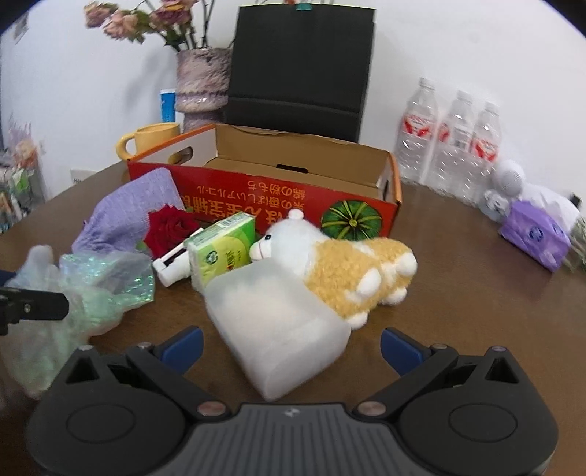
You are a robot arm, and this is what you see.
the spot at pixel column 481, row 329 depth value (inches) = 8.5
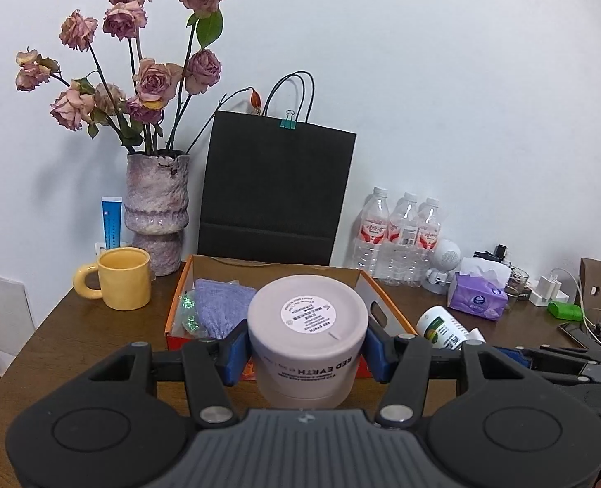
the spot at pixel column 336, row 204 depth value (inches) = 22.3
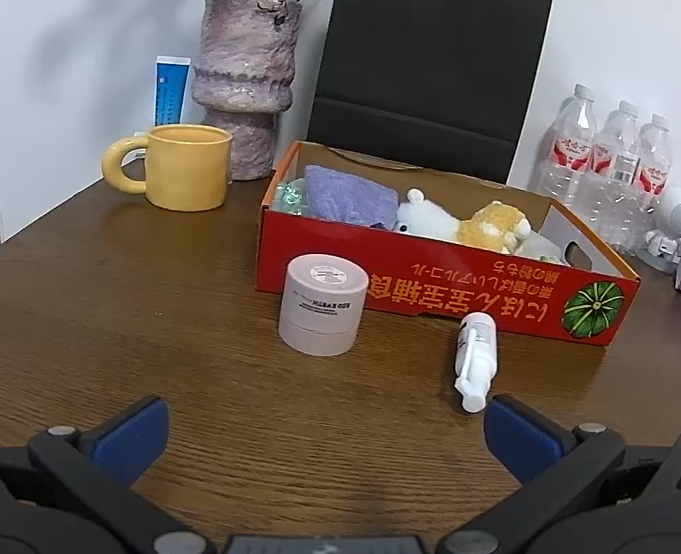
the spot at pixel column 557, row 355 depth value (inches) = 15.4
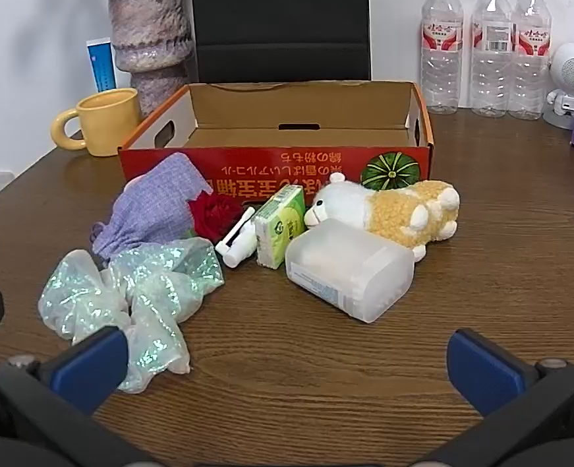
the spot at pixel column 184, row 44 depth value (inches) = 29.0
